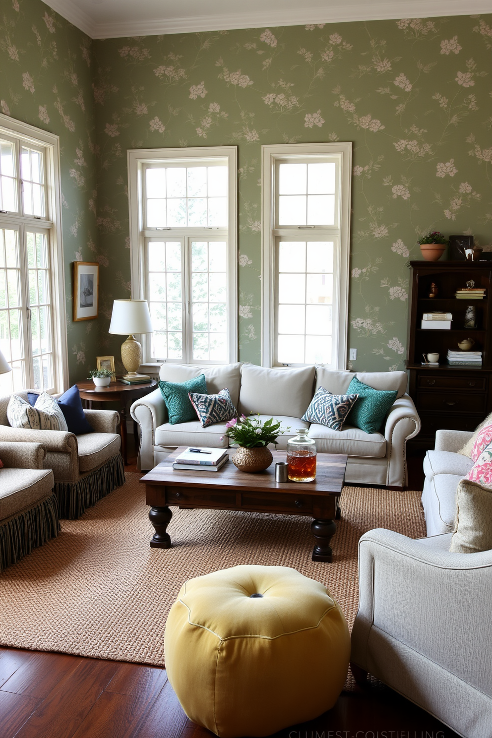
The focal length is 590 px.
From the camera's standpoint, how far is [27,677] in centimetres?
238

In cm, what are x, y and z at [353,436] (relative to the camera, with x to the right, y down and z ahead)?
(82, 52, 449)

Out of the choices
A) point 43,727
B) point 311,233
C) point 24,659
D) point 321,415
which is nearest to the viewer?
point 43,727

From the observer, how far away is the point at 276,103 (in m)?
5.33

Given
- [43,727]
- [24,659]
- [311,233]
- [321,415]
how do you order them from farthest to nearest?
[311,233], [321,415], [24,659], [43,727]

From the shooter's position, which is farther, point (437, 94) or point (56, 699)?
point (437, 94)

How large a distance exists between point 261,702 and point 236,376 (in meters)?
3.46

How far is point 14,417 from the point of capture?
3994 mm

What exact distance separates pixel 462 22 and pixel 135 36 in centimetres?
291

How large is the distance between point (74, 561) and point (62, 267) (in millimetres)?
2758

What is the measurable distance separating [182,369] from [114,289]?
4.10 ft

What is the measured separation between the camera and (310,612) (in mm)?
2076

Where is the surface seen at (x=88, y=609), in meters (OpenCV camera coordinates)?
(-0.77, 1.17, 2.86)

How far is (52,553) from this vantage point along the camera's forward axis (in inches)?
136

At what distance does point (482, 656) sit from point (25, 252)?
419 centimetres

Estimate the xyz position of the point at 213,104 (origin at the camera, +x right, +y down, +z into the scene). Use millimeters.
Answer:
(-300, -2446, 5434)

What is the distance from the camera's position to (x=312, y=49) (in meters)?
5.20

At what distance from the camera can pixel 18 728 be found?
2098mm

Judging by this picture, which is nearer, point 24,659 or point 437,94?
point 24,659

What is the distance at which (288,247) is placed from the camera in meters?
5.61

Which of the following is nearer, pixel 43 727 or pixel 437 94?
pixel 43 727

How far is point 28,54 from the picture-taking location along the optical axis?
14.8 ft

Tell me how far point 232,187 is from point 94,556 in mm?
3558
